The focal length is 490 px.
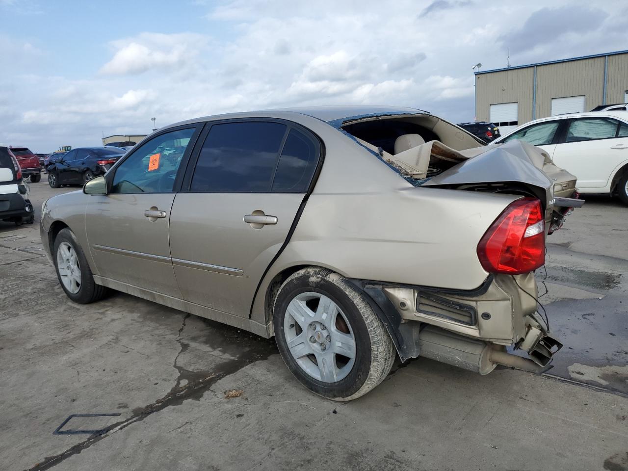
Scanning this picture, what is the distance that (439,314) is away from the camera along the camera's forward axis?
2344 millimetres

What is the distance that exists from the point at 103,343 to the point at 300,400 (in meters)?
1.82

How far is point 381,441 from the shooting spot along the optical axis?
94.9 inches

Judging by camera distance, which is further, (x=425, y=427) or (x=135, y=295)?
(x=135, y=295)

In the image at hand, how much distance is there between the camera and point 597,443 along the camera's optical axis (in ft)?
7.57

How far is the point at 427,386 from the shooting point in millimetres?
2916

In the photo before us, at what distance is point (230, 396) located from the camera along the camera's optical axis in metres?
2.90

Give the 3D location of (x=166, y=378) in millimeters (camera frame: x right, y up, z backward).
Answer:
(-950, -922, -3168)

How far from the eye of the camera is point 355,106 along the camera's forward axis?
3.47m

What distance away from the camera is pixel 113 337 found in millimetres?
3885

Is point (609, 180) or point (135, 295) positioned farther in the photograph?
point (609, 180)

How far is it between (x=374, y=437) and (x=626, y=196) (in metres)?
7.54

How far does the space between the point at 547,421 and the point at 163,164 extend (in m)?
3.02

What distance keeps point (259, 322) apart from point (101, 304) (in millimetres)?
2349

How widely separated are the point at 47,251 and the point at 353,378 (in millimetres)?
3846

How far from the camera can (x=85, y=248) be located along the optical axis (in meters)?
4.39

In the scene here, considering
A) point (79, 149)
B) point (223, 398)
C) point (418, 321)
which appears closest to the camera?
point (418, 321)

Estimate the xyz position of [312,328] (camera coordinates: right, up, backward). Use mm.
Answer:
(-7, -522, -2760)

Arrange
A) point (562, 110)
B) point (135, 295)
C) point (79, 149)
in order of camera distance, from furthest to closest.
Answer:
point (562, 110) > point (79, 149) > point (135, 295)

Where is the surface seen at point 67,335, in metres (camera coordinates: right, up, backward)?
(-1.99, -0.81, -3.97)

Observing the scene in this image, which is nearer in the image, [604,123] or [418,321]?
[418,321]

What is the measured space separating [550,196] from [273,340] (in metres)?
2.17

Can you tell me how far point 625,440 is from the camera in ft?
7.58
